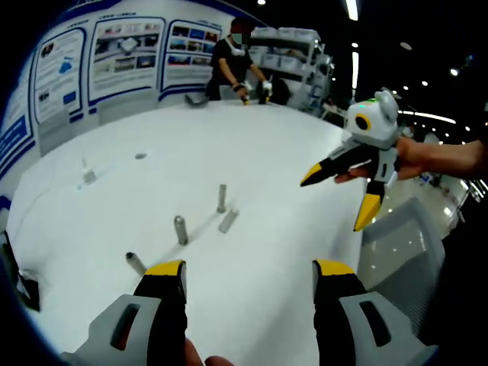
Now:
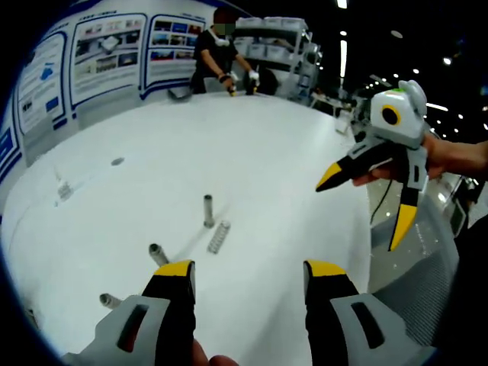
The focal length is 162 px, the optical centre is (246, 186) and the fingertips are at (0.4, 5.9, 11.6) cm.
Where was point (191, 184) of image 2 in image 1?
[206, 178]
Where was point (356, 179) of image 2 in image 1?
[336, 177]
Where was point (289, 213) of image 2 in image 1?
[290, 207]
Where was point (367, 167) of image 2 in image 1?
[346, 167]
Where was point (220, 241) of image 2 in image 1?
[228, 225]
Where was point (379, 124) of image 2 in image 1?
[354, 130]
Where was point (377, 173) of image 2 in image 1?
[354, 172]
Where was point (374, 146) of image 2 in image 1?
[351, 149]
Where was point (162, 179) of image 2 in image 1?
[181, 172]
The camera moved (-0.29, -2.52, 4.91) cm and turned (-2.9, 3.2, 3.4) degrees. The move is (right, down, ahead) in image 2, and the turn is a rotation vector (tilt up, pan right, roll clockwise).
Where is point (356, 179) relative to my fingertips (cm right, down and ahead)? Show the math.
Same point in image 1: (336, 177)
Lens distortion: too large to triangulate
Depth ~ 20.2 cm
Right of the camera ~ 16.4 cm
Down from the camera ~ -1.1 cm
From the fingertips = (right, down, depth) - fingertips = (16.4, -1.1, 20.2) - (0.4, 5.9, 11.6) = (16.0, -7.0, 8.6) cm
Would closing now pinch that exact spot? no
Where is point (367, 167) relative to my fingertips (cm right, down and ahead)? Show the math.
Same point in image 1: (346, 167)
Lens distortion: too large to triangulate
Depth ~ 17.6 cm
Right of the camera ~ 16.5 cm
Down from the camera ~ -2.7 cm
From the fingertips = (right, down, depth) - fingertips = (16.5, -2.7, 17.6) - (0.4, 5.9, 11.6) = (16.1, -8.6, 6.0) cm
Would closing now pinch that exact spot? no
